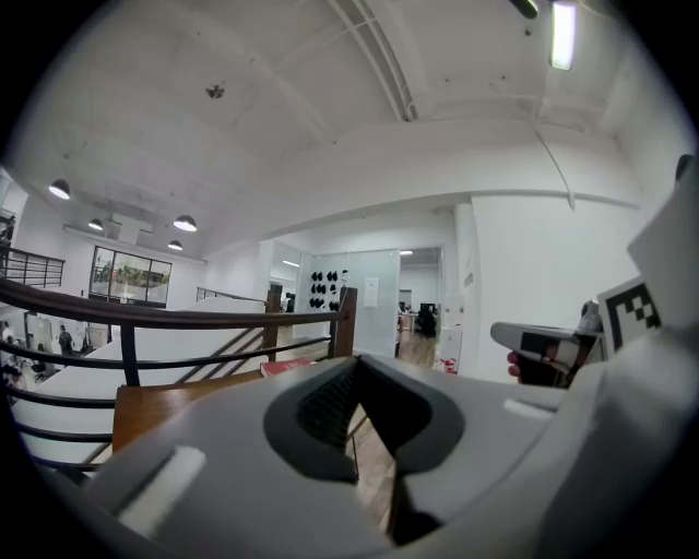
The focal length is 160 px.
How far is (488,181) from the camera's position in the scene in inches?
42.68

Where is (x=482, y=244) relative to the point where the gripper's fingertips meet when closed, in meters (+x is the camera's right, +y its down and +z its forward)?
(1.055, -0.329, 1.014)

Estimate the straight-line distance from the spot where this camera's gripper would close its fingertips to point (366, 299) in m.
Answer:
3.71

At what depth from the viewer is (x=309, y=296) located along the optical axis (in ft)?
15.08

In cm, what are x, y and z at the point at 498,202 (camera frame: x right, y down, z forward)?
(125.9, -64.7, 105.9)

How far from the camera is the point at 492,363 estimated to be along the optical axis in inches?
36.75

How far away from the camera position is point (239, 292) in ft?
11.00

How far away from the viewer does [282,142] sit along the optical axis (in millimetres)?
2176

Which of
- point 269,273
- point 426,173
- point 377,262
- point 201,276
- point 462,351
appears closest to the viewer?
point 426,173

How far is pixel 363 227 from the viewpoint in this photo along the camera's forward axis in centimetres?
396.3

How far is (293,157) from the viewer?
8.313ft

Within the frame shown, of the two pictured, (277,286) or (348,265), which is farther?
(348,265)

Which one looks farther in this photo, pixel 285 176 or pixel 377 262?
pixel 377 262

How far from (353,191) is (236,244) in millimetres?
3114

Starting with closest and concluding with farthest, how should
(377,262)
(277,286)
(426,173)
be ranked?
(426,173), (277,286), (377,262)

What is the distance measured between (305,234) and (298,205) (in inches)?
84.60

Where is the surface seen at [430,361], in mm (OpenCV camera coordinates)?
(1568, 1683, 2876)

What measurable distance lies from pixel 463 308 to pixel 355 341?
251.5 cm

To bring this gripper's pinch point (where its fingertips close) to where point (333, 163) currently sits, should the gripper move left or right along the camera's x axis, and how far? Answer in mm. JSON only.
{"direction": "left", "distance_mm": 272}

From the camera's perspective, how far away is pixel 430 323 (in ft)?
17.27

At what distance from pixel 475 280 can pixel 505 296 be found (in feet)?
1.18

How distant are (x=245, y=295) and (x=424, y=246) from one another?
3.99 metres

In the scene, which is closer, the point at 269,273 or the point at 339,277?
the point at 269,273

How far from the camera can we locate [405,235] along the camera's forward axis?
346.4cm

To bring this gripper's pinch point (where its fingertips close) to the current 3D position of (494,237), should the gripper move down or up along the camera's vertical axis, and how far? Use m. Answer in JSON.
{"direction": "up", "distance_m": 0.381}

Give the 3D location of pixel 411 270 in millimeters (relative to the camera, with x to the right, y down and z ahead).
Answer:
(2142, -268, 5740)

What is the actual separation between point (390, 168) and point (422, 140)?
534mm
